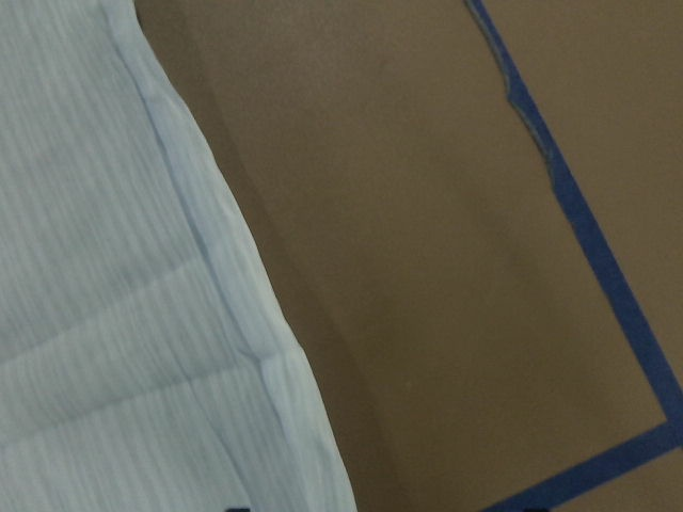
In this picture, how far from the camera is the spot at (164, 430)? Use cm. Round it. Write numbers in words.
Eighteen centimetres.

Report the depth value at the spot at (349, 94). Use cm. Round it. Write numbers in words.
Twenty centimetres.

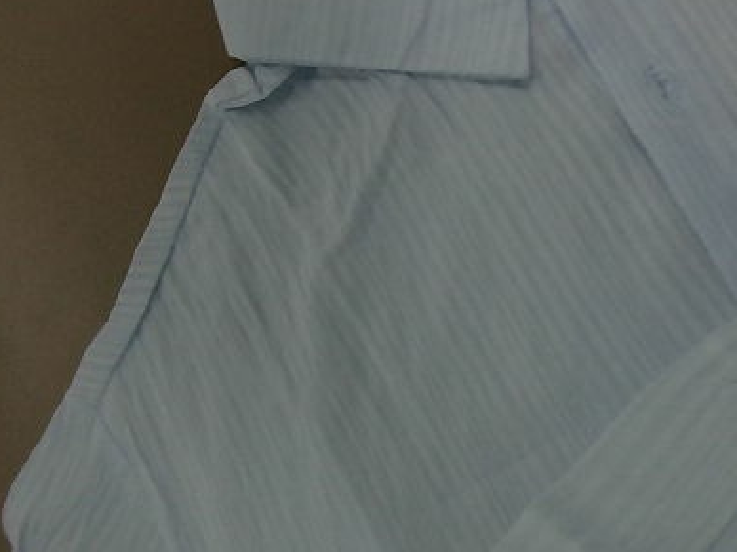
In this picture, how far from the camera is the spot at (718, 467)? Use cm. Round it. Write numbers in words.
Twenty-two centimetres.

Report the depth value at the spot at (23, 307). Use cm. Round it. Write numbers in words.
Thirty-nine centimetres.

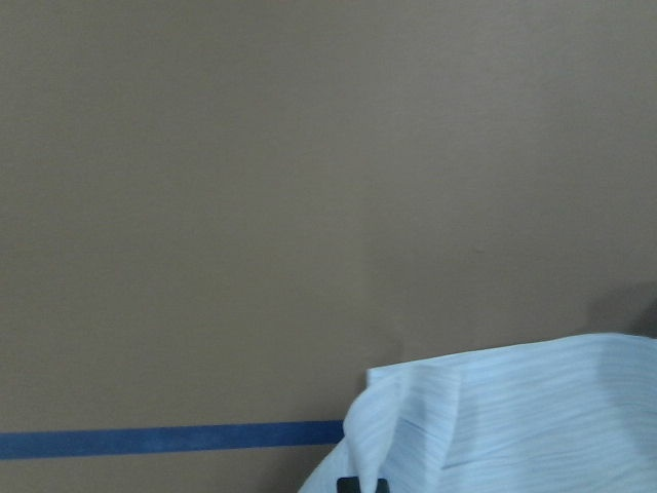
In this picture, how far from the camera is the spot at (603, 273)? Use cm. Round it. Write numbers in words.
Twenty-three centimetres.

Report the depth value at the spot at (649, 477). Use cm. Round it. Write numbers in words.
Twenty-two centimetres.

